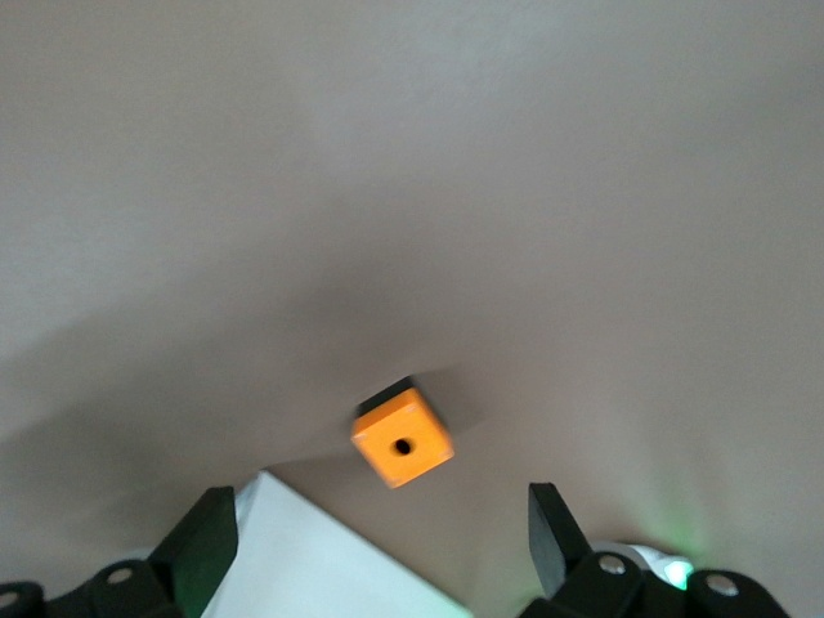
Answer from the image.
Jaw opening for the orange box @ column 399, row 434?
Approximately 8.3 cm.
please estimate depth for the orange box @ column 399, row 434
Maybe 49.9 cm.
